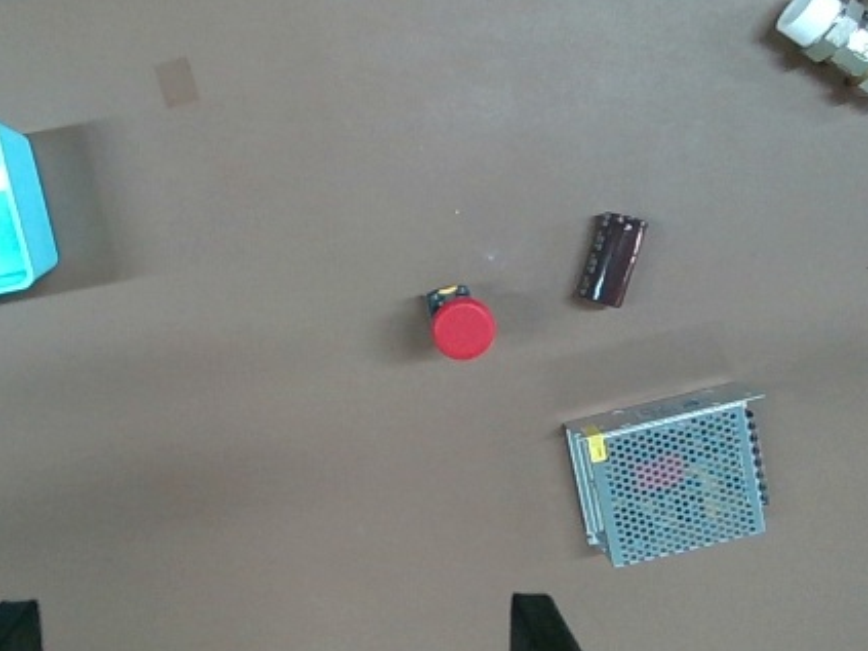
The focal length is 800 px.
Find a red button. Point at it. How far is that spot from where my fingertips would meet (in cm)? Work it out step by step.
Where the fingertips would meet: at (280, 615), depth ~ 16.4 cm
Red button: at (462, 325), depth ~ 48.7 cm
Ahead = object depth - fingertip depth = 48.7 - 16.4 = 32.3 cm
Right of the fingertips ~ 9.1 cm
Down from the fingertips ~ -5.6 cm
Straight-line distance = sqrt(ahead**2 + right**2 + down**2) = sqrt(32.3**2 + 9.1**2 + (-5.6)**2) = 34.0 cm
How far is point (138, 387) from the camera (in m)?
0.571
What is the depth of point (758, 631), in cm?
59.9
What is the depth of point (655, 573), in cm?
59.2
